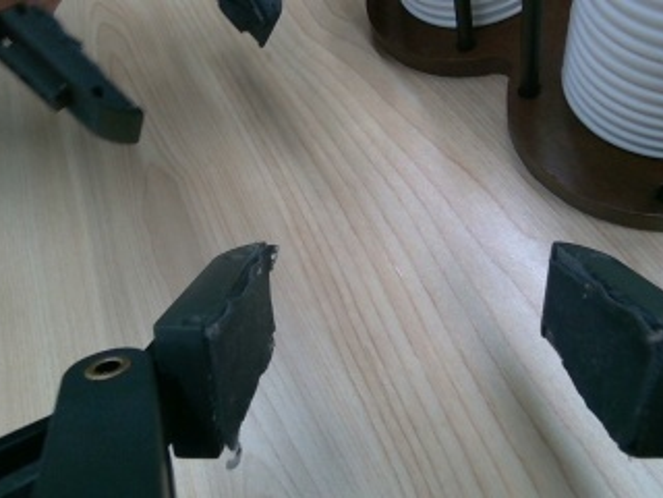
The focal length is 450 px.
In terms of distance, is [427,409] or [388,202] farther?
[388,202]

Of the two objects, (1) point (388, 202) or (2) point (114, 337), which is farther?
(2) point (114, 337)

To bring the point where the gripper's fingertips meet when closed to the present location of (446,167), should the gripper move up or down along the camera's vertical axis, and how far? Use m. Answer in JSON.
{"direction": "up", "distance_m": 0.040}

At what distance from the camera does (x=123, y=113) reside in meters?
0.14

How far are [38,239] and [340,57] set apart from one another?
188 mm

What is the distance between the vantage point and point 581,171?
0.493 feet

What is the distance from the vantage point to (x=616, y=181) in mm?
144

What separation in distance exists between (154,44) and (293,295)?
20.4 centimetres

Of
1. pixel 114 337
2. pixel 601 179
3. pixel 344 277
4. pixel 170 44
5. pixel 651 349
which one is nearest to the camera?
pixel 651 349

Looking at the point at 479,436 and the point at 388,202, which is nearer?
the point at 479,436

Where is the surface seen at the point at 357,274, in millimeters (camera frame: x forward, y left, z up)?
(178, -11, -10)

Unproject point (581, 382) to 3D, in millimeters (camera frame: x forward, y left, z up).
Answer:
(82, -48, -26)

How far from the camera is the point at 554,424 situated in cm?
13.3

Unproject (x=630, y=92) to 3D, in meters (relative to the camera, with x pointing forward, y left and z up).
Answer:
(0.127, -0.090, 0.047)

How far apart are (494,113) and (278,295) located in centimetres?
11.8

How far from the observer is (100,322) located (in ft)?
0.71

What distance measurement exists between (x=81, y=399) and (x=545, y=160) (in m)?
0.15

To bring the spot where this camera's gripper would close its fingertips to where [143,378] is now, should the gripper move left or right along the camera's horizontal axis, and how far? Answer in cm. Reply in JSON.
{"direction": "left", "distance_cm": 4.6}

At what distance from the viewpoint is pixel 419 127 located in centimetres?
19.5

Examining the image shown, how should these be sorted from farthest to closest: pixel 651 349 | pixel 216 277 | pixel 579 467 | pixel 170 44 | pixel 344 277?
pixel 170 44, pixel 344 277, pixel 579 467, pixel 216 277, pixel 651 349

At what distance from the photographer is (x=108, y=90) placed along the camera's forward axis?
141 mm

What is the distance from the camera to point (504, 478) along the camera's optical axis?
133mm

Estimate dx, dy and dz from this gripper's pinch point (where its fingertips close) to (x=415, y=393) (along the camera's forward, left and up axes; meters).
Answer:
(0.041, -0.010, -0.043)

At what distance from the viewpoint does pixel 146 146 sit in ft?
0.83

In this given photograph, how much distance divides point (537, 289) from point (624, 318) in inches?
3.45

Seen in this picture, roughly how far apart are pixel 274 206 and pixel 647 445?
166 millimetres

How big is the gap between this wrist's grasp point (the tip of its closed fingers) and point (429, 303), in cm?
5.6
